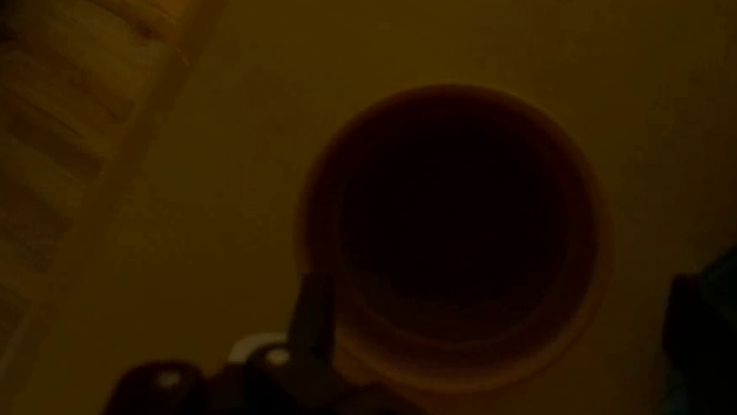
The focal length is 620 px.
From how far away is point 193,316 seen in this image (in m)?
0.356

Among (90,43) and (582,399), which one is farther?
(90,43)

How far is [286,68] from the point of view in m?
0.332

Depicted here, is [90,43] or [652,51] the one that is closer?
[652,51]

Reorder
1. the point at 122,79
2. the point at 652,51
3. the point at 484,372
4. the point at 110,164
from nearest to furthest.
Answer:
the point at 484,372
the point at 652,51
the point at 110,164
the point at 122,79

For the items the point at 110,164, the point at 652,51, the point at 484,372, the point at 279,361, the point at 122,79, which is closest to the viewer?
the point at 279,361

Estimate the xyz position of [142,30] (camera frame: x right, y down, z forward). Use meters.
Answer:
(-0.410, -0.320, 1.143)

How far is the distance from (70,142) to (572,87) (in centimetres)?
110.4

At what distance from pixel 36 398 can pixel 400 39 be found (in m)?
0.306

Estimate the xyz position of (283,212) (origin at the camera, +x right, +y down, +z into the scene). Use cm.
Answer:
(-4.6, 0.3, 34.1)

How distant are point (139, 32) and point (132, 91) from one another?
10.7 cm

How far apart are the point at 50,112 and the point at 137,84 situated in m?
0.183

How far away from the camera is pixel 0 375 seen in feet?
1.267

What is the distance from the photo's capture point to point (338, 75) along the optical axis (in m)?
0.328

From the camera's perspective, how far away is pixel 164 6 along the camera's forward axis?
3.715 ft

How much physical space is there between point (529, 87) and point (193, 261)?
206 millimetres

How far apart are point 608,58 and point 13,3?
120.5 centimetres

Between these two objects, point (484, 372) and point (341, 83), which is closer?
point (484, 372)

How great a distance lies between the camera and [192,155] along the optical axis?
34.5cm

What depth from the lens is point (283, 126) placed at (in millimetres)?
335

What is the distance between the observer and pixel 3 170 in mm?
1215

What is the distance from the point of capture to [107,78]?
3.817ft

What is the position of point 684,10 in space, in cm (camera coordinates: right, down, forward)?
(15.2, -9.5, 29.8)
